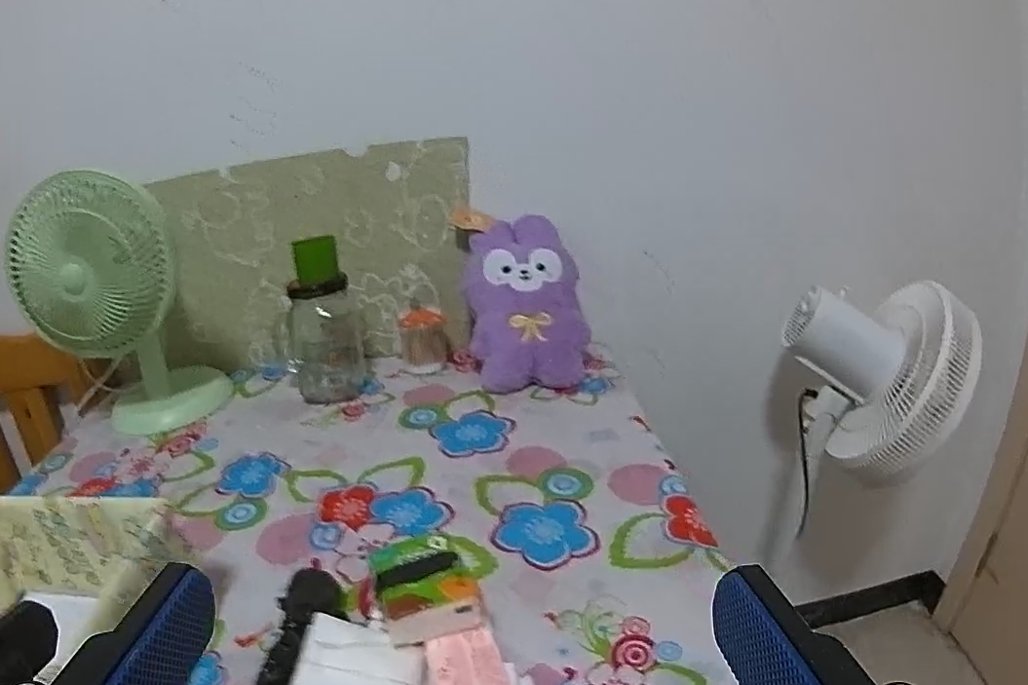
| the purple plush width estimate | 122mm |
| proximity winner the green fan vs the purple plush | the green fan |
